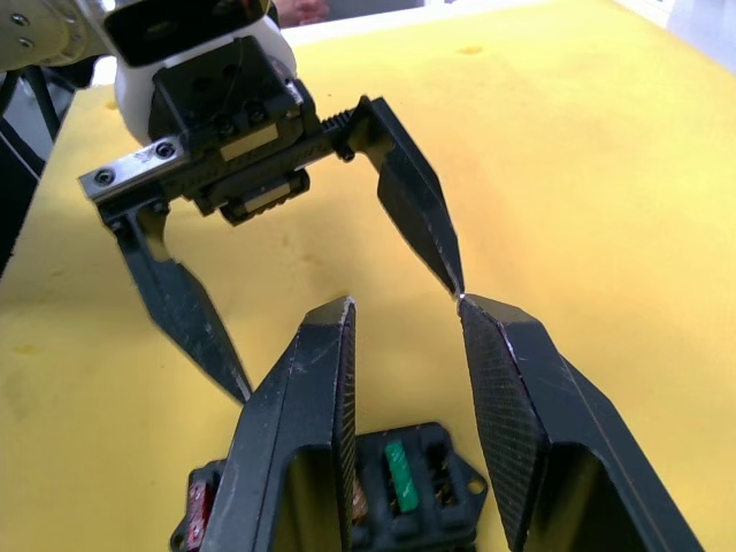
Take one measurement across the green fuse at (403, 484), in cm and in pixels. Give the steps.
Actual size ≈ 2.2 cm
Edges: (392, 442), (411, 511)
Size in pixels = sqrt((411 - 392)^2 + (511 - 442)^2) = 72 px
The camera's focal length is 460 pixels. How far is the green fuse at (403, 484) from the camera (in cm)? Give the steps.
Distance = focal length * actual size / size in pixels = 460 * 2.2 / 72 = 14.1 cm
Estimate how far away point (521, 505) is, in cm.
6.6
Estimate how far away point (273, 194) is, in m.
0.17
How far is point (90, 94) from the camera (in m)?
0.39
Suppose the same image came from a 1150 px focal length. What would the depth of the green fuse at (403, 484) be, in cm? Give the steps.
Distance = focal length * actual size / size in pixels = 1150 * 2.2 / 72 = 35.1 cm
